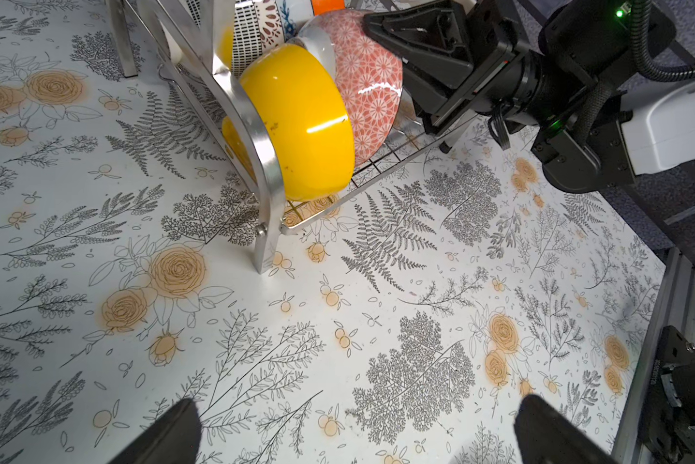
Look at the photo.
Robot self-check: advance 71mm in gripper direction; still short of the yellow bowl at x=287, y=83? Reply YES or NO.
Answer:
YES
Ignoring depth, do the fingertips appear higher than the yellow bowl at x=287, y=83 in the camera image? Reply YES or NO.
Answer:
NO.
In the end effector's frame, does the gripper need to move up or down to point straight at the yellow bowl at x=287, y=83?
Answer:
Move up.
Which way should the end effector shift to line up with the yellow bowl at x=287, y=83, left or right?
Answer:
Left, that's it.
